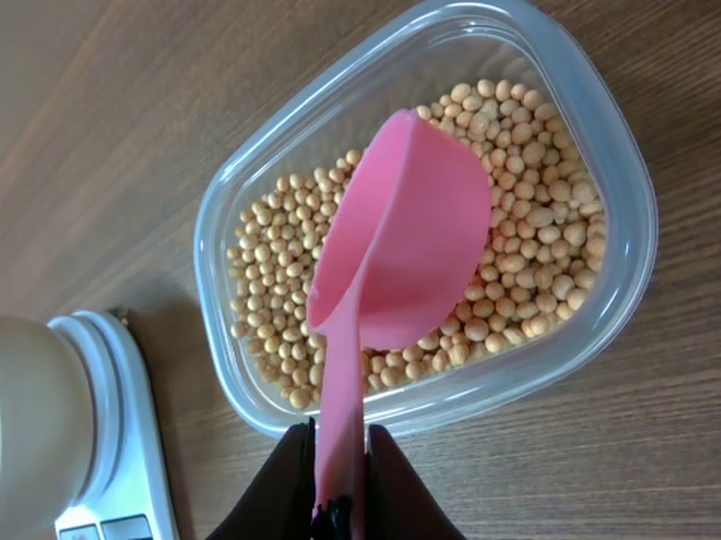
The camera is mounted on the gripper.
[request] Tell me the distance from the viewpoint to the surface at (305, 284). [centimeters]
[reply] 19.6 cm
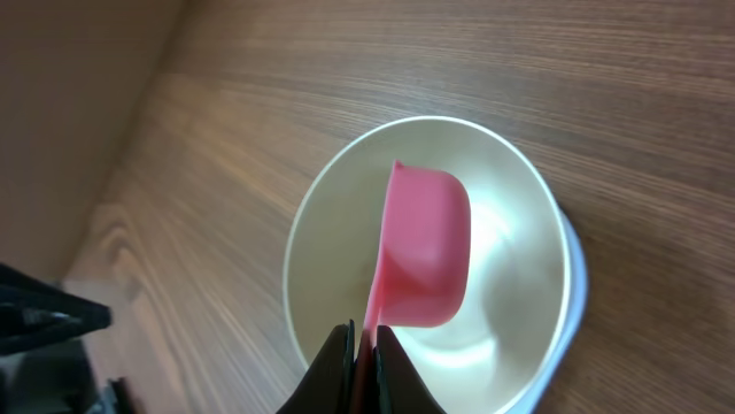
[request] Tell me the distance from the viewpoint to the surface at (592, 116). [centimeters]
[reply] 25.1 cm
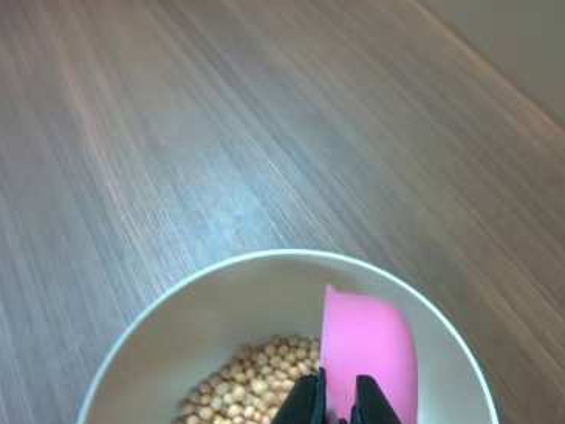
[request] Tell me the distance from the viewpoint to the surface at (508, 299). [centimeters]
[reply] 33.4 cm
